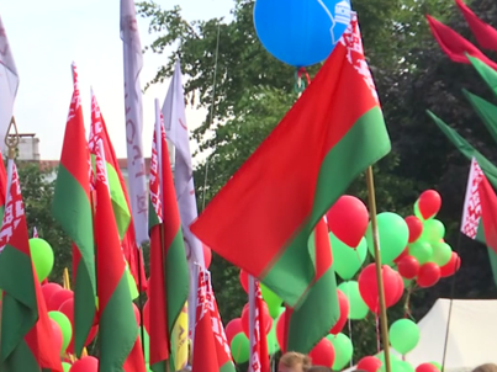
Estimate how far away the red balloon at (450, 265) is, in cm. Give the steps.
Edge pixels: (458, 255), (441, 277)
Physical span: about 40.9 cm
Span in the image = sqrt((458 - 441)^2 + (277 - 255)^2) = 28 px
Focal length: about 1470 px
Distance = focal length * physical span / span in the image = 1470 * 40.9 / 28 = 2147.2 cm
